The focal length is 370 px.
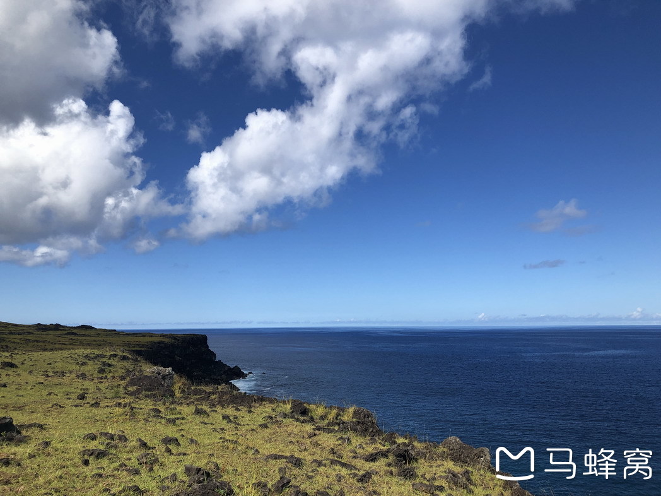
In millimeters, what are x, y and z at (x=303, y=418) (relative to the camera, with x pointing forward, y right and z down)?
(30797, -2273, 14134)

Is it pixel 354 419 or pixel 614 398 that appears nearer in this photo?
pixel 354 419

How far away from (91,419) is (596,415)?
68879mm

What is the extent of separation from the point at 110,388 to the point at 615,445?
192 feet

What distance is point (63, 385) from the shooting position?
37.4 m

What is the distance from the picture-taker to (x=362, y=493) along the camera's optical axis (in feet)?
54.0

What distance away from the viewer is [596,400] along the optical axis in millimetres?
69188

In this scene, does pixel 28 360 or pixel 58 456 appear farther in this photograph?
pixel 28 360

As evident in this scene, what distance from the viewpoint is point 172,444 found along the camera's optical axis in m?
21.0

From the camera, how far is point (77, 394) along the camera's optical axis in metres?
34.1

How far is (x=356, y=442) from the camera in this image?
25.5 metres

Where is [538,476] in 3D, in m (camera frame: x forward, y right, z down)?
(36.78, 20.56, 22.56)

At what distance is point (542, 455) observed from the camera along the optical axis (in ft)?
137

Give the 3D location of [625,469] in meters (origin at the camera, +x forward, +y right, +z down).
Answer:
(38.28, 30.36, 22.77)

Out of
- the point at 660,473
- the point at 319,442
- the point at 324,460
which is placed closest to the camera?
the point at 324,460

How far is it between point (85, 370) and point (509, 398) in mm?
71317

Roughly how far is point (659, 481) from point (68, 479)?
162ft

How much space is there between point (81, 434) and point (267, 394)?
56948 mm

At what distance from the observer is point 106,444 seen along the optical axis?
1919 cm

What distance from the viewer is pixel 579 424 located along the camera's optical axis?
177 feet

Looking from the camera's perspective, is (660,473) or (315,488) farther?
(660,473)

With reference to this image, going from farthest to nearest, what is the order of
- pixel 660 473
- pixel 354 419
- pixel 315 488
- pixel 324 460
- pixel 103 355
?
1. pixel 103 355
2. pixel 660 473
3. pixel 354 419
4. pixel 324 460
5. pixel 315 488

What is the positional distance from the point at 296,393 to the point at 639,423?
57207 millimetres
